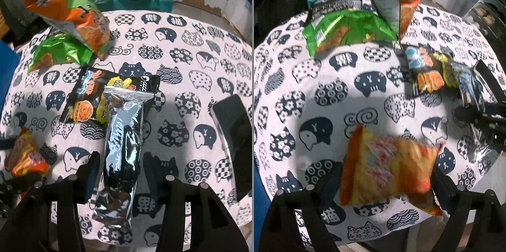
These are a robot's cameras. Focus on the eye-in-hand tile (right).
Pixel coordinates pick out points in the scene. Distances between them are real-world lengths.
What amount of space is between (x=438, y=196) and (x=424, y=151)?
0.04m

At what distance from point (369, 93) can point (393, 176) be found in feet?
0.32

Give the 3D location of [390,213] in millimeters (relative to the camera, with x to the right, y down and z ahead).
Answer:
(11, 99, 107)

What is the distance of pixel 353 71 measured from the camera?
139 millimetres

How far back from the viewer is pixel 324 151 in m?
0.12

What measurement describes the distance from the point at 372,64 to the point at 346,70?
3.6cm

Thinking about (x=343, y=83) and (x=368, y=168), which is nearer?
(x=368, y=168)

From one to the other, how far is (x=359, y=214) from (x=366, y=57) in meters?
0.20

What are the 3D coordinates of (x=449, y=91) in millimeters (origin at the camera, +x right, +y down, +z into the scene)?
(111, -57, 163)

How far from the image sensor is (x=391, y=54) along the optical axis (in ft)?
0.51

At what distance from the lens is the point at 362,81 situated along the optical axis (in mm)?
140

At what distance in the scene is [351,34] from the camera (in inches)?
4.83

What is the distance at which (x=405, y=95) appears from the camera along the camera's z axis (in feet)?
0.49

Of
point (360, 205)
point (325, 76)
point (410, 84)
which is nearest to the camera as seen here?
point (360, 205)

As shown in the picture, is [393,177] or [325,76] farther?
[325,76]

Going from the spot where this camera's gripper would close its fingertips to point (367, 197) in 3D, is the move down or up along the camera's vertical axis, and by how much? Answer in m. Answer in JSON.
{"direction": "down", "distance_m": 0.022}

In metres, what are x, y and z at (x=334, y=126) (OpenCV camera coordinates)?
(-0.049, 0.000, 0.124)

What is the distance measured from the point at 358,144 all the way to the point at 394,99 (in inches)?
2.92

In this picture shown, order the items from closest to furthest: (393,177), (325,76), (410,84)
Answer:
(393,177), (325,76), (410,84)

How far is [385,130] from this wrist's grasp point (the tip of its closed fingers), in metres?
0.04

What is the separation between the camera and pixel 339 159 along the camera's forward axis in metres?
0.12

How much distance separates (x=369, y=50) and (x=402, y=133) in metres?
0.13

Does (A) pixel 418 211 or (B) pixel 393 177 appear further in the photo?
(A) pixel 418 211

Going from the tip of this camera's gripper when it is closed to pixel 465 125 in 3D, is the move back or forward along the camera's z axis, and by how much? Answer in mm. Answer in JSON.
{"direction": "forward", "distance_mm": 23}

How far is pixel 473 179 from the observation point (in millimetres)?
117

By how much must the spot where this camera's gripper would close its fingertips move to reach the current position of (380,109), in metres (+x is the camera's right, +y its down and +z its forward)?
(-0.004, -0.059, 0.010)

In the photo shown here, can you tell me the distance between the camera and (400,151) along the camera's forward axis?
93 mm
